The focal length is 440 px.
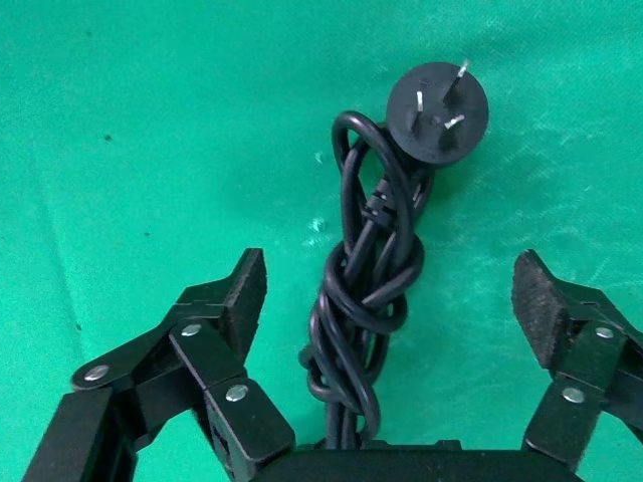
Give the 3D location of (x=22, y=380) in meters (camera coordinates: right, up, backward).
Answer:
(-0.169, -0.079, -0.263)

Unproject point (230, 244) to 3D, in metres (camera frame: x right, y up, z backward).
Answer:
(-0.043, -0.002, -0.214)

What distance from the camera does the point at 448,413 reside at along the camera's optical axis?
20.8cm

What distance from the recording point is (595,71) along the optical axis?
162 millimetres

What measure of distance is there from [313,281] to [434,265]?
0.186ft

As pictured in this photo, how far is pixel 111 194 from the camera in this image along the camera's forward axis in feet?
0.736

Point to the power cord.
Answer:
(369, 291)

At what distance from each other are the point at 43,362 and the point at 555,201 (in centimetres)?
27.8

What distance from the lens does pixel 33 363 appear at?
10.17 inches

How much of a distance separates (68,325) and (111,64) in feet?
0.450

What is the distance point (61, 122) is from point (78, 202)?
0.039 meters

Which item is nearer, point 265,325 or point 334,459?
point 334,459

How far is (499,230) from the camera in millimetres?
184

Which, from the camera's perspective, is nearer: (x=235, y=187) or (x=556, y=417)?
(x=556, y=417)

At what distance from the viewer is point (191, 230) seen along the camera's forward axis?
21.7 cm

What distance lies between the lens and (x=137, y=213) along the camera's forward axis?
0.731 feet

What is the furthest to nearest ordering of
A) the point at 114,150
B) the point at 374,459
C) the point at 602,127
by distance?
the point at 114,150
the point at 602,127
the point at 374,459

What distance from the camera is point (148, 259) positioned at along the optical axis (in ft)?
0.743
